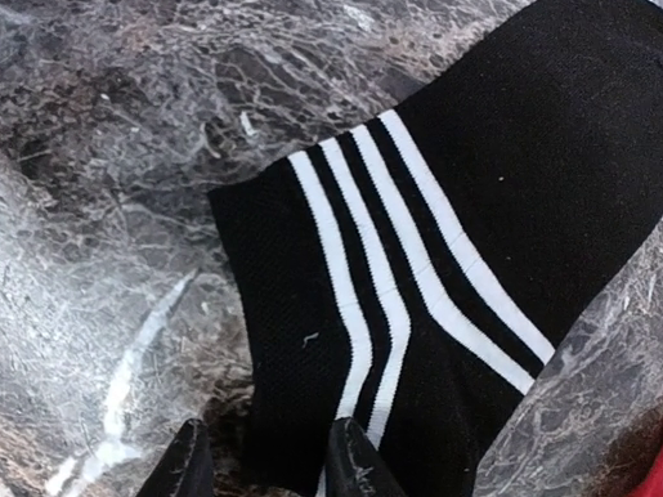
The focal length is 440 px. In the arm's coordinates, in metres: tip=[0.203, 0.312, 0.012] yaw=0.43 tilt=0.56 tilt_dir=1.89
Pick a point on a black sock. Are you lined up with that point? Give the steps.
Black sock: pixel (417, 258)
Where the gripper would land: (268, 463)
Offset right in the picture: about 0.034 m
Offset up in the picture: about 0.047 m
Picture right, in the arm's axes = (cos(yaw), sin(yaw)) = (cos(0.43), sin(0.43)) = (0.909, 0.417)
Picture up, in the arm's axes = (-sin(yaw), cos(yaw)) = (-0.417, 0.909)
Move = offset right * picture right + offset up * picture up = 0.034 * (0.909, 0.417) + 0.047 * (-0.417, 0.909) = (0.011, 0.057) m
Target = tip + move = (0.203, 0.312) + (0.011, 0.057) = (0.214, 0.369) m
Distance to move = sqrt(0.011^2 + 0.057^2) = 0.058 m
Lined up (within 0.02 m)? 0.058 >= 0.02, so no
